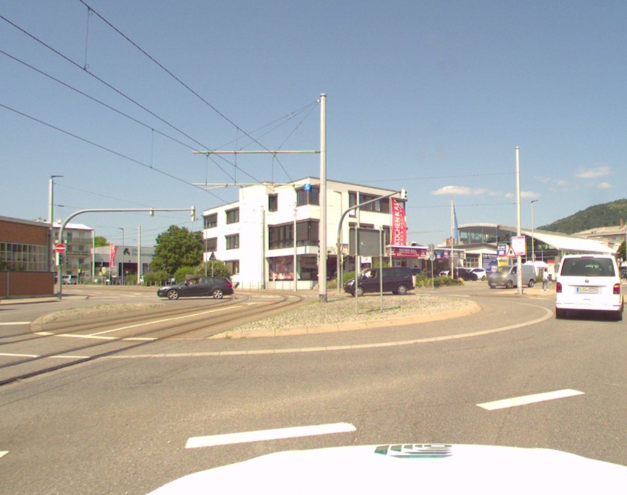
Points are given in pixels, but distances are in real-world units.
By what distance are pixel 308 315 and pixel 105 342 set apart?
222 inches

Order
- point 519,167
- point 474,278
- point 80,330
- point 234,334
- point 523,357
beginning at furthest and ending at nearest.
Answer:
point 474,278 > point 519,167 > point 80,330 > point 234,334 > point 523,357

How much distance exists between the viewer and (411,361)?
7594 mm

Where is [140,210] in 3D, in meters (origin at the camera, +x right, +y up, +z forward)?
(-12.09, 2.61, 38.06)

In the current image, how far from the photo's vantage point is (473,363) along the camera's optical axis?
24.0ft

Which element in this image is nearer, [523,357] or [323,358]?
[523,357]

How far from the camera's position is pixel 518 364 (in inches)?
276

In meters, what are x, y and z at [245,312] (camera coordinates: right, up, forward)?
(-2.54, -2.65, 20.19)

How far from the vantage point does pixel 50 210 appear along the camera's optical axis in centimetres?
4415

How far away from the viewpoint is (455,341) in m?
9.44

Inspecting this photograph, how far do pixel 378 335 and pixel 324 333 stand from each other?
149 cm

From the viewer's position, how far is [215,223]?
7657 centimetres

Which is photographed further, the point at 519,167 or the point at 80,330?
the point at 519,167

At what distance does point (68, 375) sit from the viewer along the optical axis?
26.2 feet

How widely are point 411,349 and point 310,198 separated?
41997 mm

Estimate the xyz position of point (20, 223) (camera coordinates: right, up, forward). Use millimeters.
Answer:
(-20798, 1635, 40095)

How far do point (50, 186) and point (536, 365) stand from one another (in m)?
45.2

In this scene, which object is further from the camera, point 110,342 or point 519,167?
point 519,167

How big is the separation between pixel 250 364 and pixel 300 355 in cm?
106

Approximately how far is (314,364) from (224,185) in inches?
685

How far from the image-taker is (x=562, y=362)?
701 centimetres

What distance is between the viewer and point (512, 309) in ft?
51.4

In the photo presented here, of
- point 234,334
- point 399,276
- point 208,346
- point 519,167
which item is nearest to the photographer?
point 208,346
